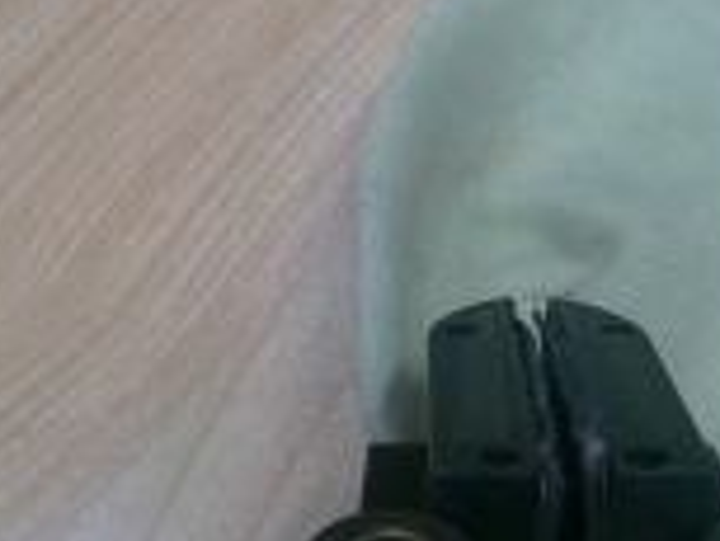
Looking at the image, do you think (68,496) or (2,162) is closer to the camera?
(68,496)

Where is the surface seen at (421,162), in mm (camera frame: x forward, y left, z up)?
(113, -7, 12)

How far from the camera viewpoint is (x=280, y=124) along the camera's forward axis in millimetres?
139

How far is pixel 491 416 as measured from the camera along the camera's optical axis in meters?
0.080

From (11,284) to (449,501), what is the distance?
7.8cm

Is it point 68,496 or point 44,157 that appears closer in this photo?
point 68,496

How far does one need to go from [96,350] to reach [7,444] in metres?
0.015

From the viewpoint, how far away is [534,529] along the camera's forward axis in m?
0.073

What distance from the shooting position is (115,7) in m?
0.154

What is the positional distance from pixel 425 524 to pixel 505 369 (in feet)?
0.068

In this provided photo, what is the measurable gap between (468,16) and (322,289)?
0.037 m

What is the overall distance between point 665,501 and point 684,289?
0.114 ft

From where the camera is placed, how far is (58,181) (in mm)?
139

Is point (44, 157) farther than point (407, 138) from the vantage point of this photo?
Yes

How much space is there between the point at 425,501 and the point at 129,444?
2.04 inches

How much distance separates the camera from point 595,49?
0.122m

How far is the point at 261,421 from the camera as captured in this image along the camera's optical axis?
0.118 meters

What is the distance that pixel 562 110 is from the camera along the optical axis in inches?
4.61

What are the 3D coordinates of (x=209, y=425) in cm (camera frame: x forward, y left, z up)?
(11.8, 1.7, -1.8)

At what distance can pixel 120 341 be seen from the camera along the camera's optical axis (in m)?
0.125

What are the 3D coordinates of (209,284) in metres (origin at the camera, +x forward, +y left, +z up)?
(0.128, 0.018, -0.002)
